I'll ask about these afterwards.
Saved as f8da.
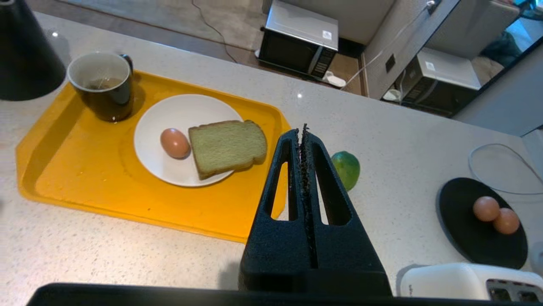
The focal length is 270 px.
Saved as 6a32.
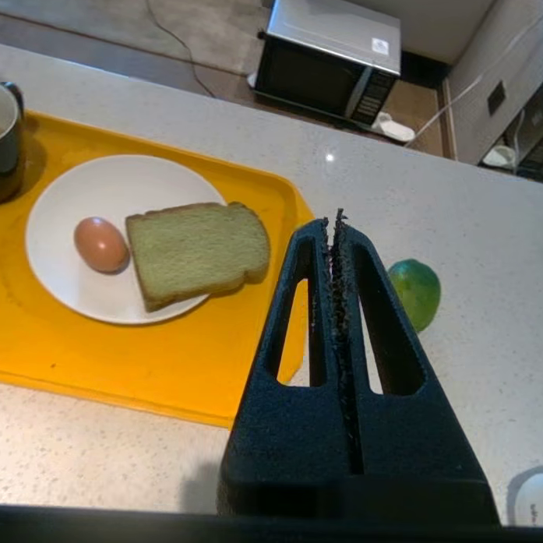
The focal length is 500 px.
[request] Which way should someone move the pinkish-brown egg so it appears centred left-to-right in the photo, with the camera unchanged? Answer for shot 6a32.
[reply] right
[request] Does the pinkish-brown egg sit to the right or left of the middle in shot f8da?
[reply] left
